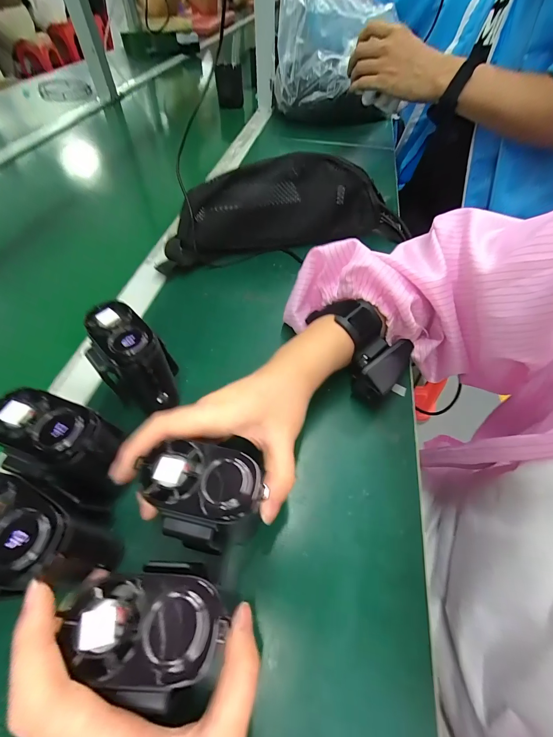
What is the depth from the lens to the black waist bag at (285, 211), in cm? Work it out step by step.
Edges: (164, 250), (400, 219)
True span across the line of sight ≈ 31.2 cm
Span in the image = √((400 − 164)² + (250 − 219)²) = 238 px
Focal length ≈ 310 px
Distance from the camera = focal length × true span / span in the image = 310 × 31.2 / 238 = 40.6 cm
